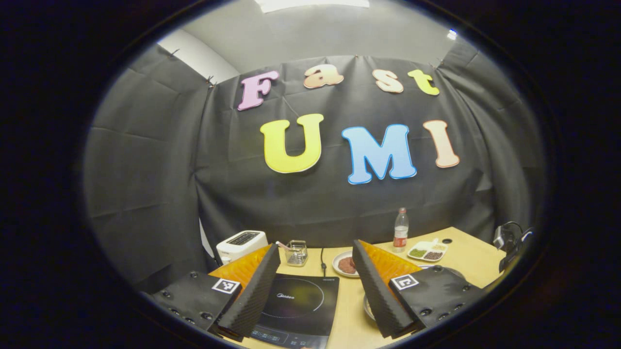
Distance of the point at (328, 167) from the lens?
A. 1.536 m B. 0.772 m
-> B
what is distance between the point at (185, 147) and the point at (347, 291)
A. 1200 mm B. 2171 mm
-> A
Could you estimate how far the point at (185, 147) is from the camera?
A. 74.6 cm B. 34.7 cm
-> A
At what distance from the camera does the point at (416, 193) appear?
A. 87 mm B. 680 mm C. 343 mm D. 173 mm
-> B
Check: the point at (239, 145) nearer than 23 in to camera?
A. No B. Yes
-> A
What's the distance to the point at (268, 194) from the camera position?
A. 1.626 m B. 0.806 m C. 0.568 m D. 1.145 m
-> B
